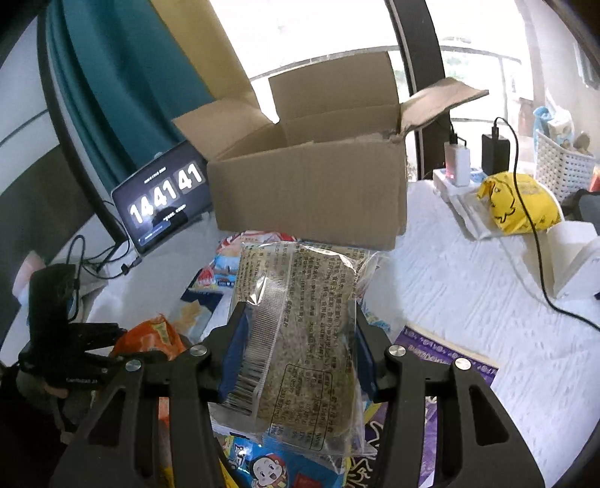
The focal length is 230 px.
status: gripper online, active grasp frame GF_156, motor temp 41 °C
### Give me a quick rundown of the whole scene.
A black two-jaw gripper is holding a clear plastic-wrapped pack over a white table with colourful snack packets on it. Behind it are an empty-looking cardboard box with its flaps up and a dark screen showing the time. A teal curtain hangs on the left, with a bright window at the back and a white basket on the right.

### What depth would a depth sensor at the camera report for the open cardboard box seen at [311, 191] in centimetres? Round it. Return JSON.
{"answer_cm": 25}

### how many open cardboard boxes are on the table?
There is one open cardboard box.

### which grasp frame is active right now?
GF_156

### how far is it the open cardboard box seen at [311, 191] to the tablet clock seen at [164, 198]
Measure in centimetres. Round it. Return JSON.
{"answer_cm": 36}

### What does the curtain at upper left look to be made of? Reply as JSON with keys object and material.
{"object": "curtain", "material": "fabric"}

